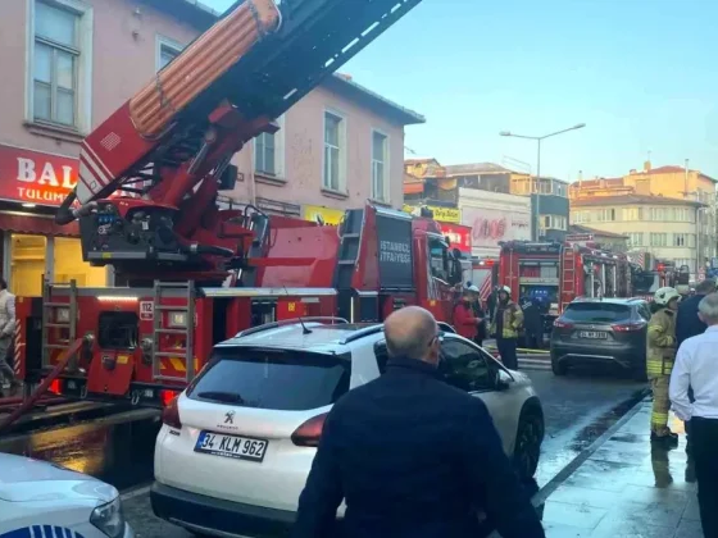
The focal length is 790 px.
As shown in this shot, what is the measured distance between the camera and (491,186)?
5980cm

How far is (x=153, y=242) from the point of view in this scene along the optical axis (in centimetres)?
869

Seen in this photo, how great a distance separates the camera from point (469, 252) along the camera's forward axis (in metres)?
34.2

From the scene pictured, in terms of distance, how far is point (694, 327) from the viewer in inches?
288

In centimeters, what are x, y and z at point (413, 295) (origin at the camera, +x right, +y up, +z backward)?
(84, -40, -1205)

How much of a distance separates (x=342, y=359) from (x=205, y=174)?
4.75m

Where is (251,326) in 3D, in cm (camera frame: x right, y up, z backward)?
(-114, -61, -840)

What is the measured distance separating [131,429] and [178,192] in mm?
2929

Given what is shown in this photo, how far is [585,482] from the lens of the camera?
22.3 ft

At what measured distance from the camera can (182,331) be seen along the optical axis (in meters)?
7.85

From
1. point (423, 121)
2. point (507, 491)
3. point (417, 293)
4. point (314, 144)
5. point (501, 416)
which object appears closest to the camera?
point (507, 491)

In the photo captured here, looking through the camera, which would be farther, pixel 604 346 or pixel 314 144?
pixel 314 144

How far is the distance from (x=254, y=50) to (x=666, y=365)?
5499 mm

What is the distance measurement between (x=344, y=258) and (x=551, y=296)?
12512 mm

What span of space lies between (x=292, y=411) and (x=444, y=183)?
143 feet

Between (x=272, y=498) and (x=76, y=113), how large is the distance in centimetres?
1081

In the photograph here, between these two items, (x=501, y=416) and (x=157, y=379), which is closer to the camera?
(x=501, y=416)

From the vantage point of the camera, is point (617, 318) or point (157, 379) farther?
point (617, 318)

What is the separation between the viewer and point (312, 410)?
466 cm

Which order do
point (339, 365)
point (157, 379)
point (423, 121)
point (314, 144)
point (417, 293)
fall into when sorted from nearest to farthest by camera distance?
point (339, 365) → point (157, 379) → point (417, 293) → point (314, 144) → point (423, 121)

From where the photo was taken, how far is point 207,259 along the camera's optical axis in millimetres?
9370

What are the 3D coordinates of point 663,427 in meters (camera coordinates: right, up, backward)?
(3.26, -1.70, -8.35)

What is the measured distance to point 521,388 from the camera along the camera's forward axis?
260 inches
